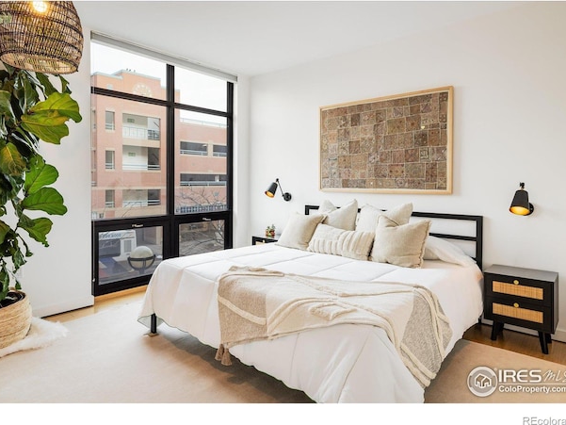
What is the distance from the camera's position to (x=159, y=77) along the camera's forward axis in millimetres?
4335

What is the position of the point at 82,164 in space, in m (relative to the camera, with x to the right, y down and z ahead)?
(-1.87, -0.45, 3.58)

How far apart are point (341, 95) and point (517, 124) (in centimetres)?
173

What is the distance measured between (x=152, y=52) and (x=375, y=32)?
2.30 meters

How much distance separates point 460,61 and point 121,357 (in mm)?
3556

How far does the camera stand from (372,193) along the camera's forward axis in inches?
154

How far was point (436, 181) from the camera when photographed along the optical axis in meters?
3.48

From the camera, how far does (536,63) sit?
9.78 feet

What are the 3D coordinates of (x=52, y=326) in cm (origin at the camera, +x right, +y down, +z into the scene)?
(-185, 91, 307)

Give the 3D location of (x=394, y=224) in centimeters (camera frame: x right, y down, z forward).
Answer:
(92, 10, 318)

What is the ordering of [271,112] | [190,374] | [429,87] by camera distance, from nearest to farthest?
[190,374] → [429,87] → [271,112]

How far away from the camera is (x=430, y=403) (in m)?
2.05

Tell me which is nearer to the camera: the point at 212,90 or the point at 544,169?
the point at 544,169

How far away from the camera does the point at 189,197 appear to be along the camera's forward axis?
4.73 metres

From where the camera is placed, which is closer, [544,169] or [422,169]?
[544,169]

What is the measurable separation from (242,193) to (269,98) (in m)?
1.27

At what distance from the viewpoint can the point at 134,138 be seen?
4.17 metres

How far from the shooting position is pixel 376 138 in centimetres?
384

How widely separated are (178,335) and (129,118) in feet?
7.96

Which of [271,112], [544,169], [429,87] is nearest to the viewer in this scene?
[544,169]

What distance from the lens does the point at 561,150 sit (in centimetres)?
289

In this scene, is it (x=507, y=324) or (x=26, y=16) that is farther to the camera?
(x=507, y=324)

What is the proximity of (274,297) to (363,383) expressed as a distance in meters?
0.67
